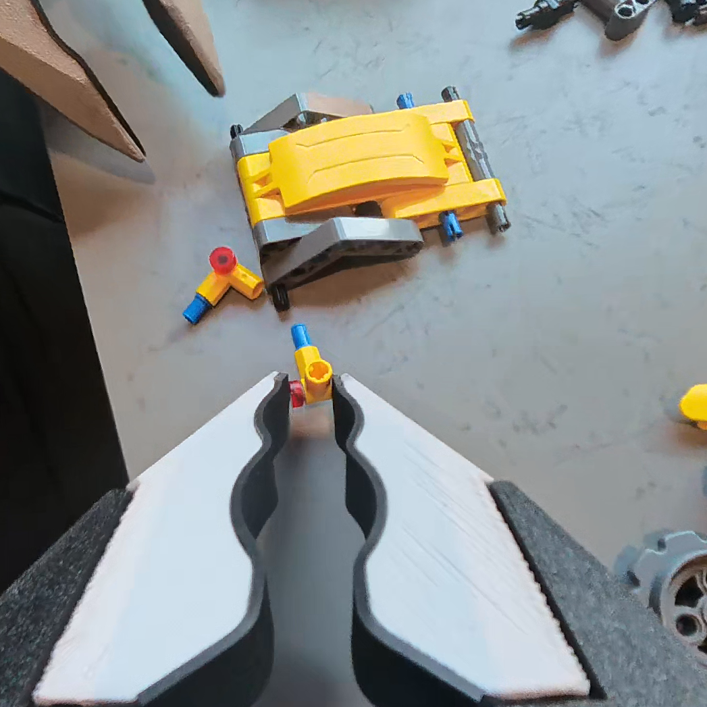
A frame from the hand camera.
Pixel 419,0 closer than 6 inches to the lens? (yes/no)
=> No.
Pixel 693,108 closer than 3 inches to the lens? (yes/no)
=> No.
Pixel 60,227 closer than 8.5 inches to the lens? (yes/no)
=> No.
